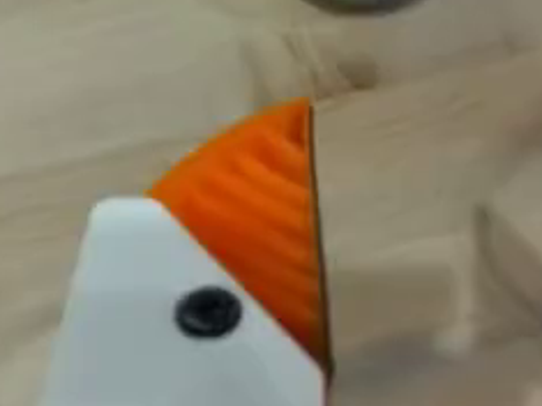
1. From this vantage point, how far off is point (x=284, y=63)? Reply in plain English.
Looks like 439 mm.
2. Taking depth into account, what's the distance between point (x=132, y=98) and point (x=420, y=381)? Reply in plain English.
approx 206 mm
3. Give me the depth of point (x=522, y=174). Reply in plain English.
It's roughly 441 mm from the lens.
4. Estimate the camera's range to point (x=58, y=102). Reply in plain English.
Roughly 438 mm from the viewpoint.
